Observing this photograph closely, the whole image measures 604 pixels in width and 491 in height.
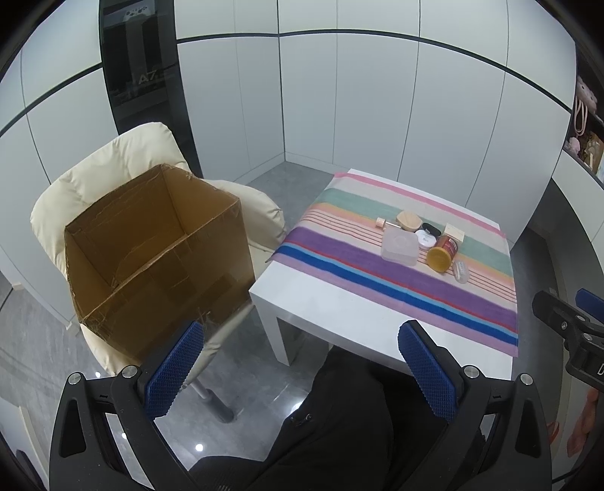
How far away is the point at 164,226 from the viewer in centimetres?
52.1

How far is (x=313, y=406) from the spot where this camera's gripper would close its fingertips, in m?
0.227

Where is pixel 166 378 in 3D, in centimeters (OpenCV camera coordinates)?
(-5.1, 4.7, 6.8)

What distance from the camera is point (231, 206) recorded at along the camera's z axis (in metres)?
0.302

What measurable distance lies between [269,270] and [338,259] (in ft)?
0.456

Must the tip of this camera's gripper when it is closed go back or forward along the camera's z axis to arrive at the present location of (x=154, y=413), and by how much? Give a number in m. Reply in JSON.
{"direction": "back", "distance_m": 0.077}

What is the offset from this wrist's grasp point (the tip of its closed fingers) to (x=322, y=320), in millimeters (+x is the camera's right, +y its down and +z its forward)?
(37, 74, 247)

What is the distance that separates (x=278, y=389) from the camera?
68.8 cm

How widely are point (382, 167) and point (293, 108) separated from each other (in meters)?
0.744

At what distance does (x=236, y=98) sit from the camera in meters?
1.101

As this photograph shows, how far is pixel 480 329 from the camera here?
33.4cm

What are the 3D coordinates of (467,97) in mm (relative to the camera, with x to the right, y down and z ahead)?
(844, -797, 732)

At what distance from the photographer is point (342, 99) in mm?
1174

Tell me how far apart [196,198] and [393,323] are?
0.426 m

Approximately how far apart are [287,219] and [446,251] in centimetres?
96.5

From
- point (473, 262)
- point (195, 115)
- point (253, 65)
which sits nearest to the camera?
point (473, 262)

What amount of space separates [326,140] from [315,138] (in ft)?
0.293

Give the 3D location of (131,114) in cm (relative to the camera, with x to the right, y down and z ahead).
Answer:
(-193.1, -160.4, 174.3)

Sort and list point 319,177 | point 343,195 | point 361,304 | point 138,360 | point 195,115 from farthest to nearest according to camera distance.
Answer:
point 319,177, point 195,115, point 343,195, point 361,304, point 138,360

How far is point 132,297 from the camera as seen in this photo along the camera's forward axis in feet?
0.728

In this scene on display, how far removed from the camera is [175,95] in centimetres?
79.9

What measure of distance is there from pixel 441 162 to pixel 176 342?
1433mm

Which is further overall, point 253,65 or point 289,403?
point 253,65

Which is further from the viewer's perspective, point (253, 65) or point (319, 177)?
point (319, 177)

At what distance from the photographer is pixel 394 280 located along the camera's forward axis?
425 millimetres

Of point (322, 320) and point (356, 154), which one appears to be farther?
point (356, 154)

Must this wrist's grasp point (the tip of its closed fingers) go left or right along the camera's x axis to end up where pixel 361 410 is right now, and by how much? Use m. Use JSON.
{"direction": "right", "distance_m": 0.081}
